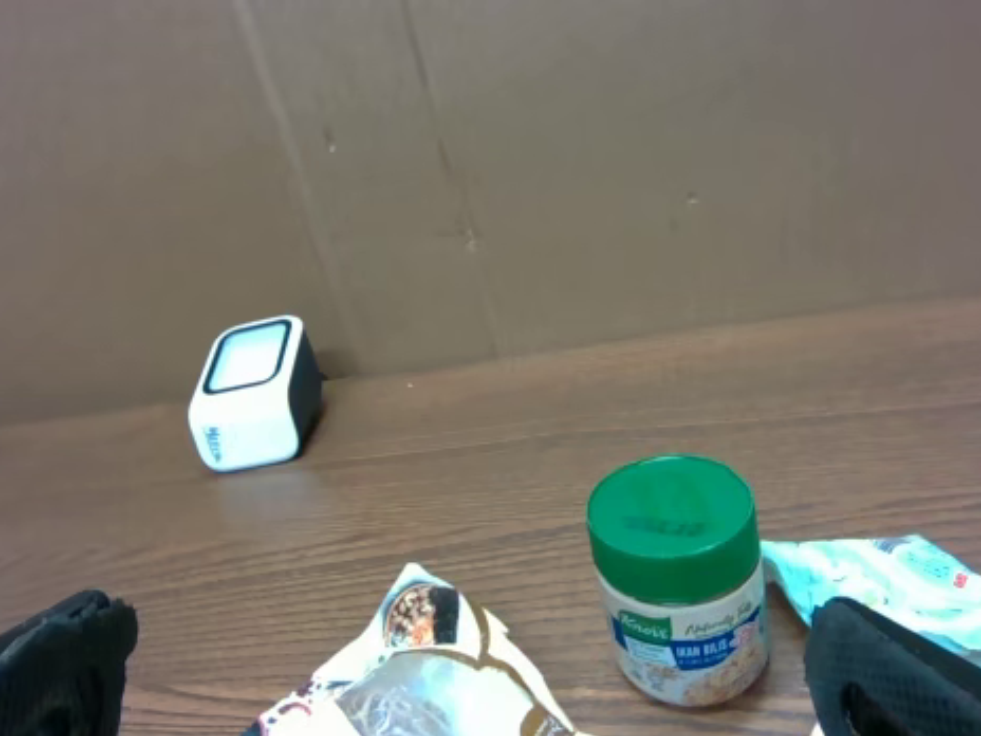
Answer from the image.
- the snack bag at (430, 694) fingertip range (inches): 8.4
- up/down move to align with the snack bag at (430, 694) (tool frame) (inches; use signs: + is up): -6.5
